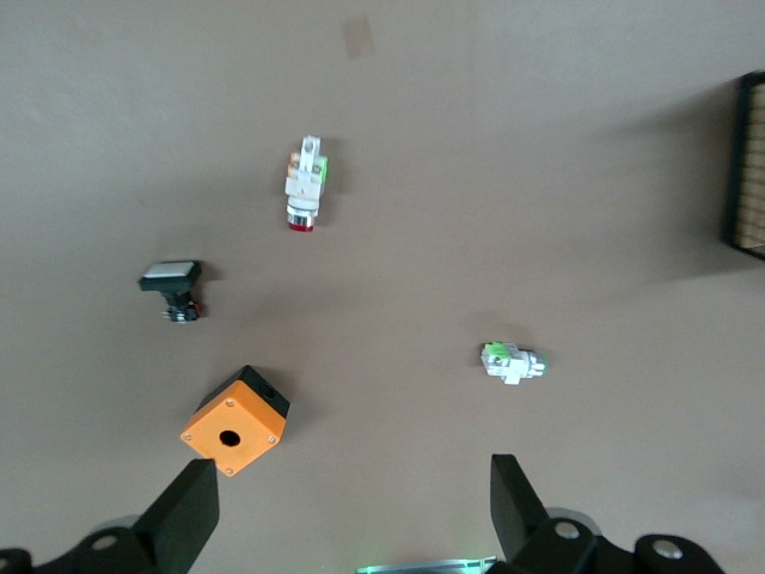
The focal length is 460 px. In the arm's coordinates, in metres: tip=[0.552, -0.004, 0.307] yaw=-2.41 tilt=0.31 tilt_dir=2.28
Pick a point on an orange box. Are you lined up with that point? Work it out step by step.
Orange box: at (237, 423)
Spot straight below the gripper: (376, 232)
Error right in the picture ≈ -0.142 m
Error up in the picture ≈ -0.173 m
Picture right, in the arm's axes = (cos(yaw), sin(yaw)) = (cos(-2.41), sin(-2.41)) = (-0.744, -0.668)
Picture up, in the arm's axes = (-sin(yaw), cos(yaw)) = (0.668, -0.744)
Move = error right × picture right + error up × picture up = -0.142 × (-0.744, -0.668) + (-0.173) × (0.668, -0.744) = (-0.010, 0.224) m
Goal = tip + move = (0.552, -0.004) + (-0.010, 0.224) = (0.542, 0.220) m
Length of the move = √((-0.010)² + 0.224²) = 0.224 m
Lined up (within 0.02 m)? 0.224 ≥ 0.02, so no
